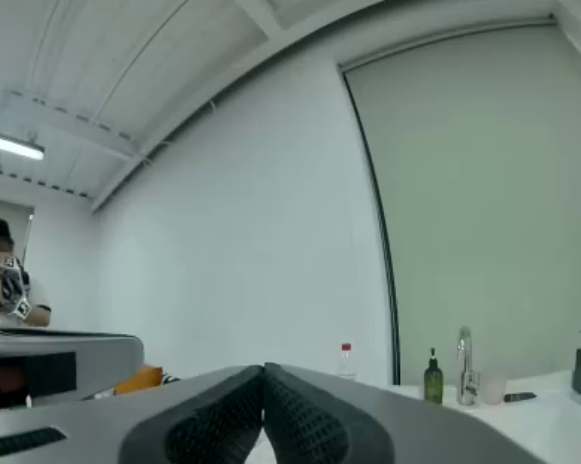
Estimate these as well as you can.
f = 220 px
Question: Work out how far the point at [57, 187] is from the camera's viewpoint.
A) 2865 millimeters
B) 5225 millimeters
C) 1571 millimeters
Answer: A) 2865 millimeters

Question: Farther one, the point at [312, 309] or the point at [96, 317]?
A) the point at [96, 317]
B) the point at [312, 309]
Answer: A) the point at [96, 317]

Question: what's the real distance the point at [96, 317] to the point at [257, 327]
A) 7521 millimeters
B) 3847 millimeters
C) 1968 millimeters
Answer: B) 3847 millimeters

Question: Need depth of the point at [390, 272] from the camera.
A) 489 millimeters
B) 983 millimeters
C) 243 millimeters
D) 121 millimeters
Answer: B) 983 millimeters

Question: camera to the point at [224, 91] distance pls
A) 1834 millimeters
B) 3978 millimeters
Answer: A) 1834 millimeters

